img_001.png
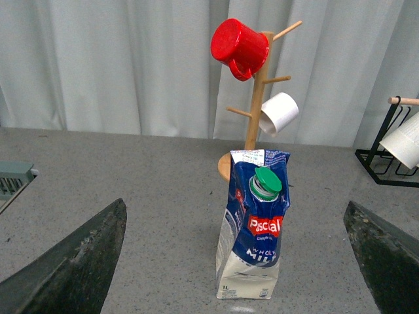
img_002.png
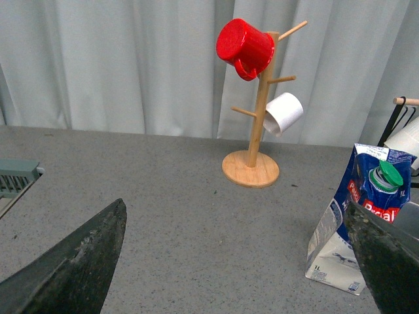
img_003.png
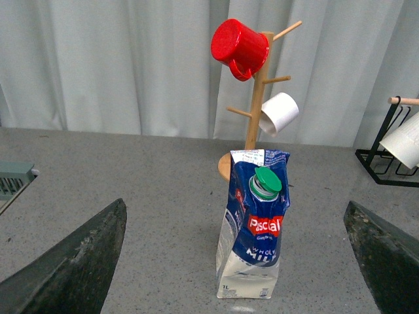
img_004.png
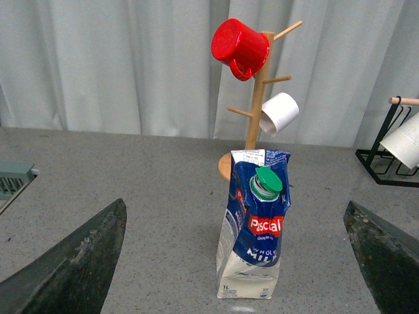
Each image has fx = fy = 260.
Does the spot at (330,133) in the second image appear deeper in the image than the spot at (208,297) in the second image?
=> yep
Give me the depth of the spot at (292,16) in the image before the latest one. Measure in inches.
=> Relative to the camera, the spot at (292,16) in the image before the latest one sits at a depth of 21.2 inches.
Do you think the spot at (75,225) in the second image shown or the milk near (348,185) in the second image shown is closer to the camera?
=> Of the milk near (348,185) in the second image shown and the spot at (75,225) in the second image shown, the one nearer the lens is the milk near (348,185) in the second image shown.
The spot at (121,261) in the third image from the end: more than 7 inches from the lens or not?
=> yep
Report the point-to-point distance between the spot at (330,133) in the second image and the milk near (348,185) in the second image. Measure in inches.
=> The straight-line distance between the spot at (330,133) in the second image and the milk near (348,185) in the second image is 16.2 inches.
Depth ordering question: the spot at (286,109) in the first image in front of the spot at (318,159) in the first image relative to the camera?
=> yep
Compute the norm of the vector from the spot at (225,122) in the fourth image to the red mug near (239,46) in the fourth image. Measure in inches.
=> A straight line from the spot at (225,122) in the fourth image to the red mug near (239,46) in the fourth image would be 12.0 inches long.
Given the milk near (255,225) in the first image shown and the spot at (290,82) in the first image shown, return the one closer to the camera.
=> The nearer to the camera, of the milk near (255,225) in the first image shown and the spot at (290,82) in the first image shown, is the milk near (255,225) in the first image shown.
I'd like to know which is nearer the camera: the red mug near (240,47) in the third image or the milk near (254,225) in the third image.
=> Of the red mug near (240,47) in the third image and the milk near (254,225) in the third image, the camera is closer to the milk.
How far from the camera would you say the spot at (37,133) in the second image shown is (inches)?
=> From where the picture was taken, the spot at (37,133) in the second image shown is about 27.2 inches away.
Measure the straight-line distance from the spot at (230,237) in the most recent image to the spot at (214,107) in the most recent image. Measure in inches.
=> distance from the spot at (230,237) in the most recent image to the spot at (214,107) in the most recent image is roughly 16.7 inches
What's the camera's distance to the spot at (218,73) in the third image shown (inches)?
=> From where the picture was taken, the spot at (218,73) in the third image shown is about 24.8 inches away.
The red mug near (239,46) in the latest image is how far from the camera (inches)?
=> The camera sees the red mug near (239,46) in the latest image at a depth of 15.4 inches.
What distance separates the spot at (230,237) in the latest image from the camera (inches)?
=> The spot at (230,237) in the latest image lies at roughly 12.8 inches from the camera.
